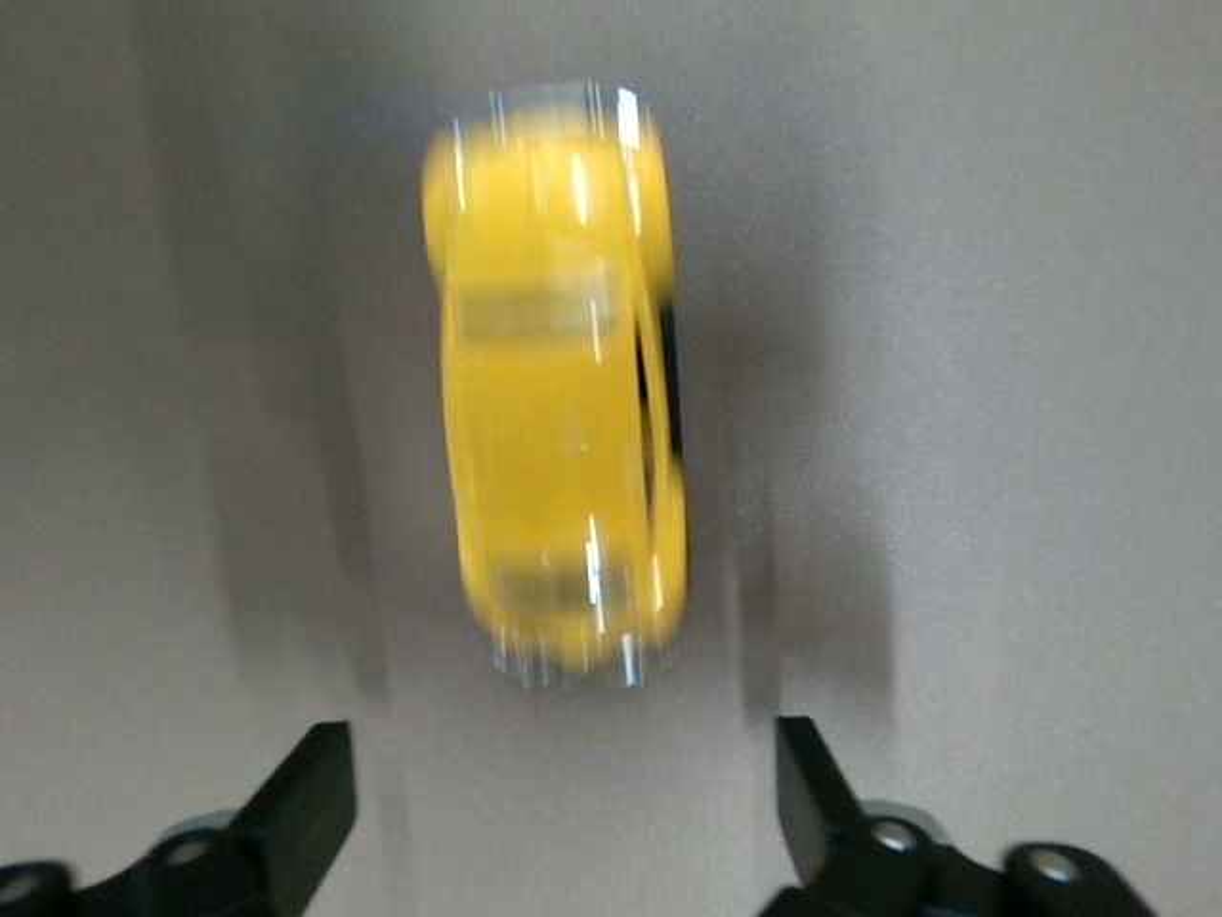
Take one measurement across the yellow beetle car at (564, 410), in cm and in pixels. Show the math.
Physical span ≈ 12.6 cm
Endpoints: (535, 88), (588, 672)
Span in pixels = √((588 − 535)² + (672 − 88)²) = 586 px
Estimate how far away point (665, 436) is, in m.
0.120
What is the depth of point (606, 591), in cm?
12.1
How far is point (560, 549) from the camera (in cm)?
11.9
